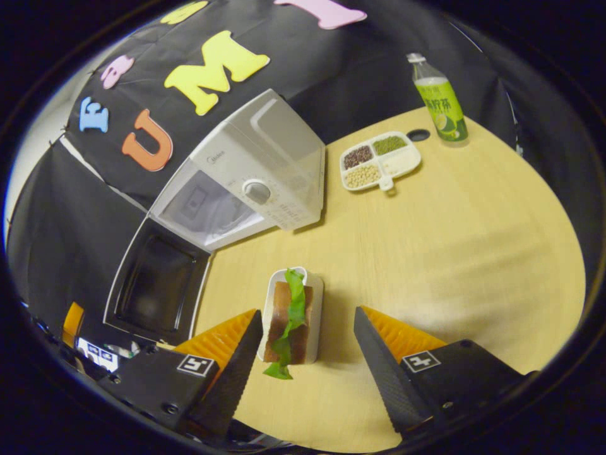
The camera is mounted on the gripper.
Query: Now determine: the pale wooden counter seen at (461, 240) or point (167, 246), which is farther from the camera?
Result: point (167, 246)
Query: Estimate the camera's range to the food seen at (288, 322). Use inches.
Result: 6 inches
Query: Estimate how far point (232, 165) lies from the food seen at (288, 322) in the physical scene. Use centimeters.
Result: 23 centimeters
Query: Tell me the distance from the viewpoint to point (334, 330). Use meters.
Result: 0.23 meters
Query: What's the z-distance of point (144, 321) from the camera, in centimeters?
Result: 36 centimeters
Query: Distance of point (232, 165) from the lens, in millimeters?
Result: 257 millimeters
